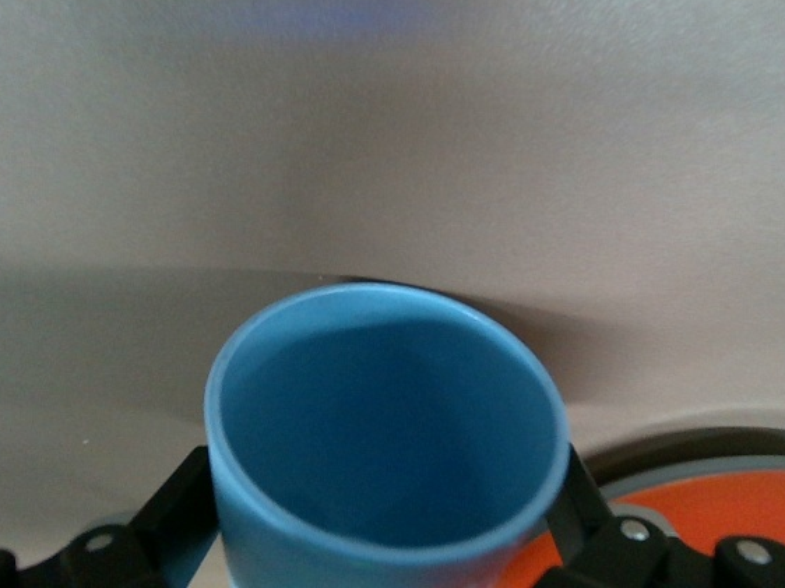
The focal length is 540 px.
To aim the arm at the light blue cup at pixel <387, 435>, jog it 1 mm right and 5 mm up.
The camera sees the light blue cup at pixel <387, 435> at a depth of 163 mm.
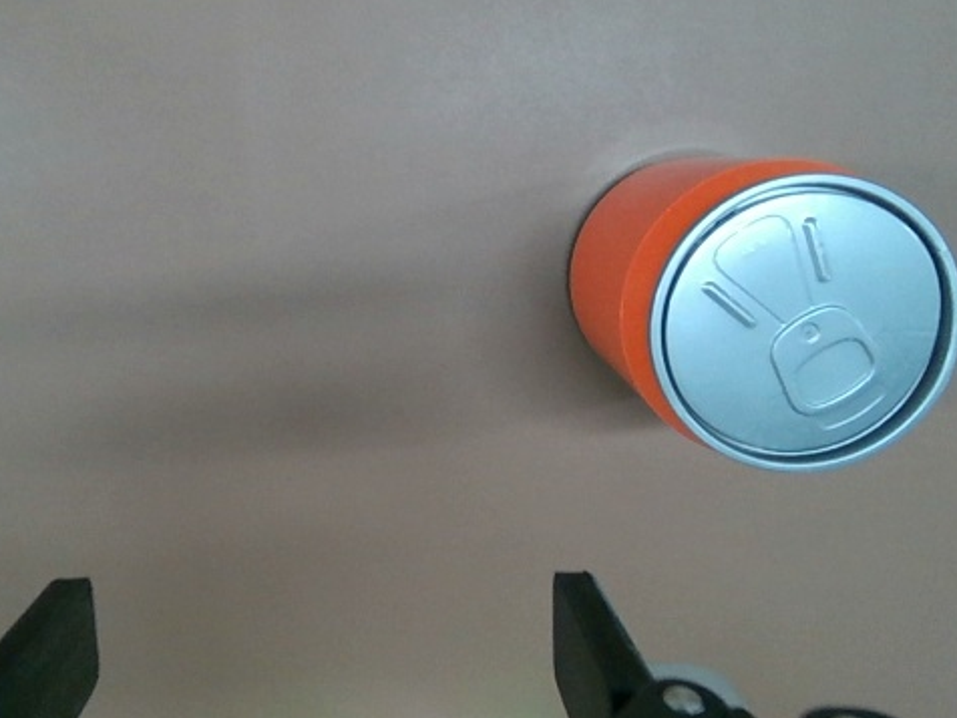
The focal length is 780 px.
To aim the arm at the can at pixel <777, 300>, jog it 234 mm right and 30 mm up.
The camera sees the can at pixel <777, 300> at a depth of 426 mm.
